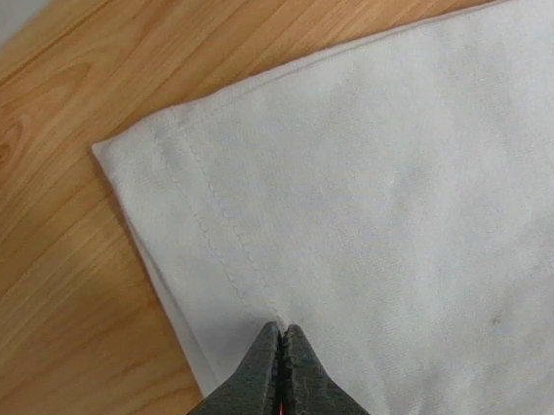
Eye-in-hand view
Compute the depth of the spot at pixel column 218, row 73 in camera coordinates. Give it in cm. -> 14.3 centimetres
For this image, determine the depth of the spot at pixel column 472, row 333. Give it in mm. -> 159 millimetres
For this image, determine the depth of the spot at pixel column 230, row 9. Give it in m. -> 0.142 metres
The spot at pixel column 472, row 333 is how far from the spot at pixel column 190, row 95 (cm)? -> 9.1 centimetres
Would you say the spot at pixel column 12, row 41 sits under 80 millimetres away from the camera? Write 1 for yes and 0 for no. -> 0
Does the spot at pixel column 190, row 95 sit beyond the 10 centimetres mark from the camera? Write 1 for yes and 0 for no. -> 1
